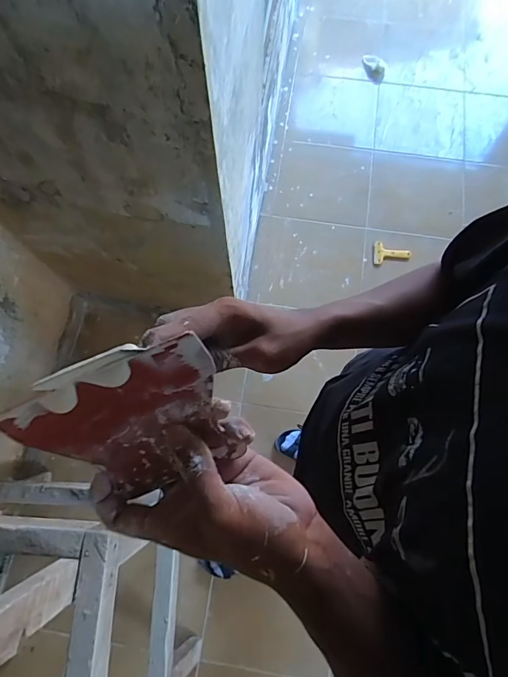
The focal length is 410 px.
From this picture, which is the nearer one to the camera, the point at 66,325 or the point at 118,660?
the point at 118,660

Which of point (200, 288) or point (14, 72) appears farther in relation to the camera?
point (200, 288)

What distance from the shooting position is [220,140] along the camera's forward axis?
71.6 centimetres

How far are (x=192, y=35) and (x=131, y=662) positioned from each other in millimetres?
1479

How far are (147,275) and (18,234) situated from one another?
1.140ft

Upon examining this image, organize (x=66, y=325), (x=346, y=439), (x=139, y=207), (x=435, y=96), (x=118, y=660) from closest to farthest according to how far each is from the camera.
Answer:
1. (x=346, y=439)
2. (x=139, y=207)
3. (x=118, y=660)
4. (x=66, y=325)
5. (x=435, y=96)

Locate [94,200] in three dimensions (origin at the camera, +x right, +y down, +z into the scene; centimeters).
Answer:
(-34.3, -29.5, 87.9)

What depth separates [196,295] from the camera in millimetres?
1320

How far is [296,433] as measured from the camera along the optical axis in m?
1.36

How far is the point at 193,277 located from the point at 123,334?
0.47 metres

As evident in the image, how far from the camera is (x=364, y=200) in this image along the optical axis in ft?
5.57

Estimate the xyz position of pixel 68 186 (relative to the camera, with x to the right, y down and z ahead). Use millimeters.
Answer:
(-381, -312, 842)

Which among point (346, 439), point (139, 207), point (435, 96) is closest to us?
point (346, 439)

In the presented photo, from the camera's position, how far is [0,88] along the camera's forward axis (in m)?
0.63

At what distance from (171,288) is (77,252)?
28.7 centimetres

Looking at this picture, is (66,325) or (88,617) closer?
(88,617)

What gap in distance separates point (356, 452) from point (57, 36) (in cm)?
62.9

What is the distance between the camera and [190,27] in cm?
49.5

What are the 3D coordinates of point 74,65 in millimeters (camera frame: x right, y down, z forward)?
(-250, -380, 571)

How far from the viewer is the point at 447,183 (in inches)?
68.53

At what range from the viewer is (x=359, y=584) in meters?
0.27

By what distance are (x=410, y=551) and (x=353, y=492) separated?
0.11 meters

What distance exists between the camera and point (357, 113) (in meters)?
1.82
